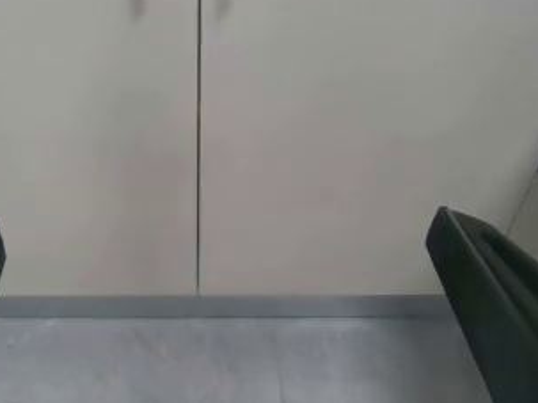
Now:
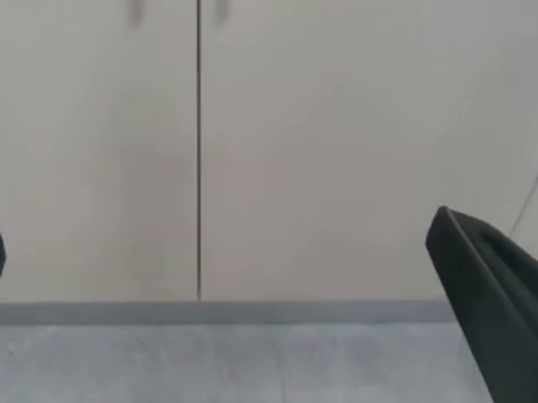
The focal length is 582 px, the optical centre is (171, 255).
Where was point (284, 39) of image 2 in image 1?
[285, 35]
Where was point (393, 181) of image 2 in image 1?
[392, 178]
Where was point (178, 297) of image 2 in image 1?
[177, 291]
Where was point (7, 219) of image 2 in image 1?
[6, 214]
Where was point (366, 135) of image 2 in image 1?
[366, 131]
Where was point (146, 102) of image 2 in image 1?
[146, 96]
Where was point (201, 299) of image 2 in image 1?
[200, 293]
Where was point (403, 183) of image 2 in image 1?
[403, 180]
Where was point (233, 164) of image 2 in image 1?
[233, 159]
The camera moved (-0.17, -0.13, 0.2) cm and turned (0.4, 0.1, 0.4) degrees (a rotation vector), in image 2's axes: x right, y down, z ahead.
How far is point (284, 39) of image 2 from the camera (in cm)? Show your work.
Same point in image 1: (285, 35)
Lens distortion: small
Corrected for the turn = (285, 35) rotated by (-0.4, -0.1, -0.4) degrees = (282, 39)
Shift in x = 282 - 284 = -2 px, too small to triangulate
Depth by eye ≈ 56.3 cm
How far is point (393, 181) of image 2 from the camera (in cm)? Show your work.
Same point in image 1: (392, 178)
Lens distortion: small
Corrected for the turn = (392, 178) rotated by (-0.4, -0.1, -0.4) degrees = (390, 181)
Shift in x = 390 - 393 = -3 px, too small to triangulate
Depth by eye ≈ 68.4 cm
